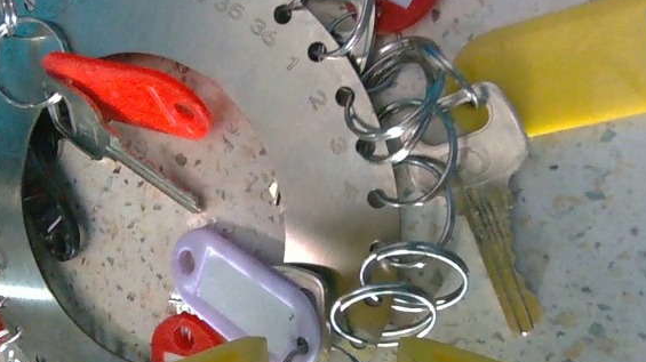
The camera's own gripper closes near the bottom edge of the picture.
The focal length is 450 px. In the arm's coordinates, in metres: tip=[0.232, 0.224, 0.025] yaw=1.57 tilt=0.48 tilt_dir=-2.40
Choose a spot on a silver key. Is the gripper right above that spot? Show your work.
Silver key: at (76, 118)
Going straight down, the gripper lands at: (348, 335)
Error right in the image ~ -0.073 m
Error up in the image ~ 0.052 m
Image right, in the arm's axes = (cos(yaw), sin(yaw)) = (cos(1.57), sin(1.57)) = (0.001, 1.000)
Image up, in the arm's axes = (-sin(yaw), cos(yaw)) = (-1.000, 0.001)
Move = error right * image right + error up * image up = -0.073 * (0.001, 1.000) + 0.052 * (-1.000, 0.001) = (-0.052, -0.073) m
Target = tip + move = (0.232, 0.224) + (-0.052, -0.073) = (0.180, 0.151) m
Length of the move = sqrt((-0.052)**2 + (-0.073)**2) = 0.090 m
Lined up (within 0.02 m)? 0.090 >= 0.02, so no
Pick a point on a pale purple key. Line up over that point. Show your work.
Pale purple key: at (236, 292)
Going straight down, the gripper lands at: (348, 335)
Error right in the image ~ -0.028 m
Error up in the image ~ 0.008 m
Image right, in the arm's axes = (cos(yaw), sin(yaw)) = (cos(1.57), sin(1.57)) = (0.001, 1.000)
Image up, in the arm's axes = (-sin(yaw), cos(yaw)) = (-1.000, 0.001)
Move = error right * image right + error up * image up = -0.028 * (0.001, 1.000) + 0.008 * (-1.000, 0.001) = (-0.008, -0.028) m
Target = tip + move = (0.232, 0.224) + (-0.008, -0.028) = (0.224, 0.196) m
Length of the move = sqrt((-0.008)**2 + (-0.028)**2) = 0.029 m
Lined up before the move (within 0.02 m)? 0.029 >= 0.02, so no
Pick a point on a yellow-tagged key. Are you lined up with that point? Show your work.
Yellow-tagged key: at (606, 58)
Going straight down, the gripper lands at: (348, 335)
Error right in the image ~ 0.049 m
Error up in the image ~ 0.059 m
Image right, in the arm's axes = (cos(yaw), sin(yaw)) = (cos(1.57), sin(1.57)) = (0.001, 1.000)
Image up, in the arm's axes = (-sin(yaw), cos(yaw)) = (-1.000, 0.001)
Move = error right * image right + error up * image up = 0.049 * (0.001, 1.000) + 0.059 * (-1.000, 0.001) = (-0.059, 0.049) m
Target = tip + move = (0.232, 0.224) + (-0.059, 0.049) = (0.173, 0.273) m
Length of the move = sqrt((-0.059)**2 + 0.049**2) = 0.077 m
Lined up (within 0.02 m)? 0.077 >= 0.02, so no
